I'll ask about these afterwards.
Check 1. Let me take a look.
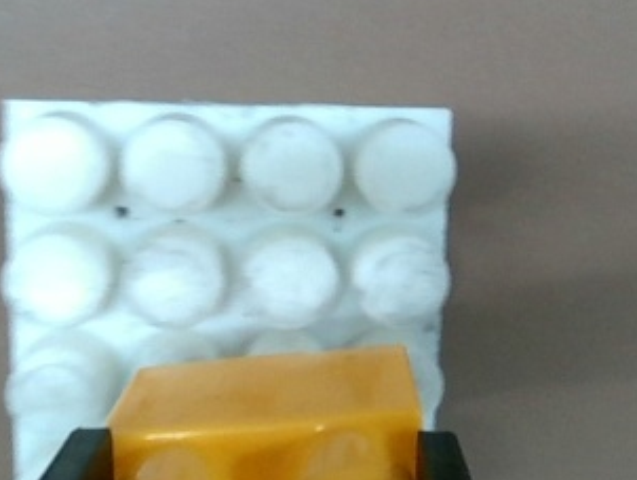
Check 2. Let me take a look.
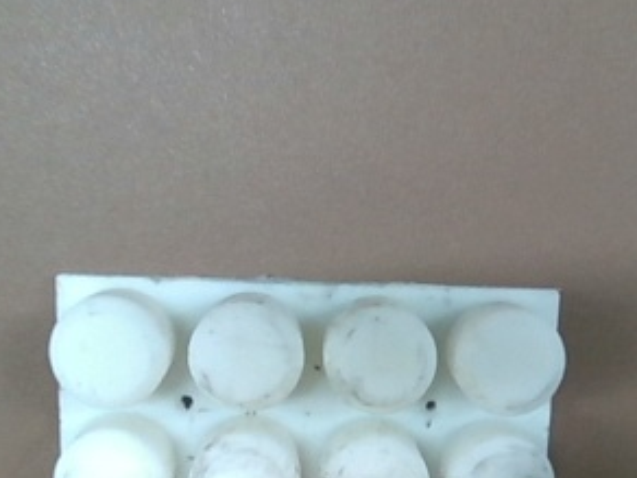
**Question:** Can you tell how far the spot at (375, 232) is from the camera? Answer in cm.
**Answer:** 22.0

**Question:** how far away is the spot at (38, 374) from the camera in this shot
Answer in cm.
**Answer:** 22.0

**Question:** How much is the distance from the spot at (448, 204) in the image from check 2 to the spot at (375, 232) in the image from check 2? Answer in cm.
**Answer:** 2.0

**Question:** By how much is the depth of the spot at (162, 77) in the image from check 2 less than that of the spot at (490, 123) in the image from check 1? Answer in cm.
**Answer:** 3.3

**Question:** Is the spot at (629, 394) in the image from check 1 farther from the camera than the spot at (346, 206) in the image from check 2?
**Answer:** Yep.

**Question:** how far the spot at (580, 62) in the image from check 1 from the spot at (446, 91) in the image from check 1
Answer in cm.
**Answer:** 4.3

